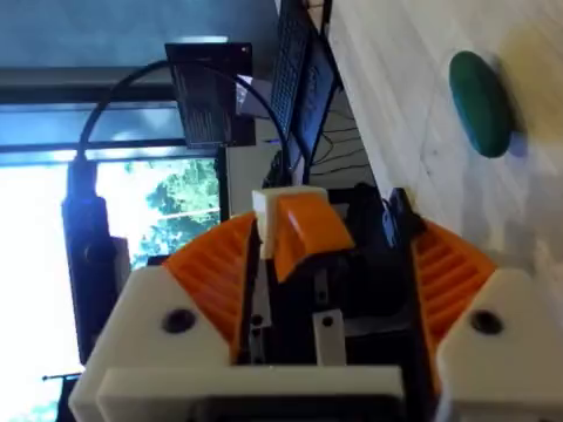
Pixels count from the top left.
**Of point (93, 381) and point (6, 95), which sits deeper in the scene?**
point (6, 95)

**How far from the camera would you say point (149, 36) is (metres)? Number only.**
2.99

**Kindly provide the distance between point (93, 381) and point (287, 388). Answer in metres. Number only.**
0.05

